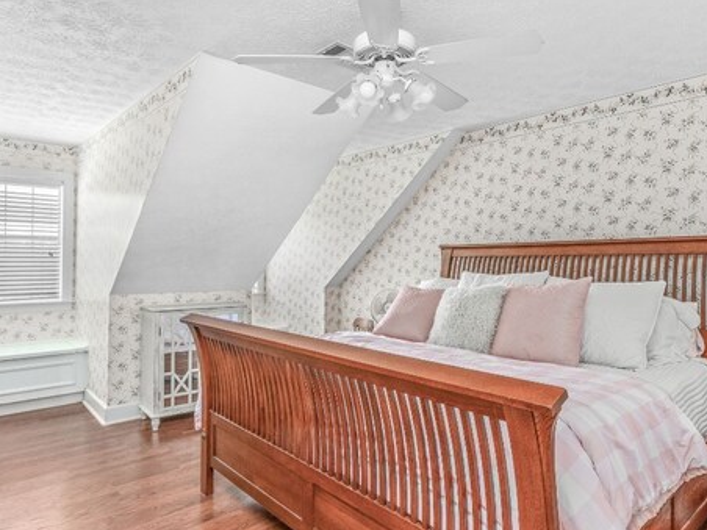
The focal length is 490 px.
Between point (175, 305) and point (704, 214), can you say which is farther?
point (175, 305)

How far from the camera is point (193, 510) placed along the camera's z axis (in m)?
2.53

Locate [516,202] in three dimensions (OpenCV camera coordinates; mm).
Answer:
(1246, -476, 3709)

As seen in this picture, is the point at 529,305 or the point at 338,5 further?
the point at 529,305

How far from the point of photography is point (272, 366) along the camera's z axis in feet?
7.12

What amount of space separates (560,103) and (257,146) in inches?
83.7

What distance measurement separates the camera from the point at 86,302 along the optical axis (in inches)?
176

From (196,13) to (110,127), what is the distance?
6.58 feet

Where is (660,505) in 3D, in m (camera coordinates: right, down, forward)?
(1.08, 0.85, 1.71)

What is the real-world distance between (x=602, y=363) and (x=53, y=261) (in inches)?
183

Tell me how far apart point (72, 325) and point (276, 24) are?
3.76m

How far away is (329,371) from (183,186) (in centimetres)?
218

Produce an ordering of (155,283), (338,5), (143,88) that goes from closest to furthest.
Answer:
1. (338,5)
2. (143,88)
3. (155,283)

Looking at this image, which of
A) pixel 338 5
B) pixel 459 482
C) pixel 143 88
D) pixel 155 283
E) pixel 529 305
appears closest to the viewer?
pixel 459 482

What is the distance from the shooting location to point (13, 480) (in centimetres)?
290

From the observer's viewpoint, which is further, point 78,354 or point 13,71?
point 78,354

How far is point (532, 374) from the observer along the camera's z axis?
2.14 m

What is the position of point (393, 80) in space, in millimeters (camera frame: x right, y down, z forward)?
(168, -770, 2044)

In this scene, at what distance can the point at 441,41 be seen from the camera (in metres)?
2.42

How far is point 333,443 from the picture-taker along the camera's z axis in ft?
6.32

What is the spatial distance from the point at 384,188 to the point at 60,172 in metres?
3.02

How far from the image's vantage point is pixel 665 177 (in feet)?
9.71

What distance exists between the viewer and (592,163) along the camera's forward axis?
10.8 ft
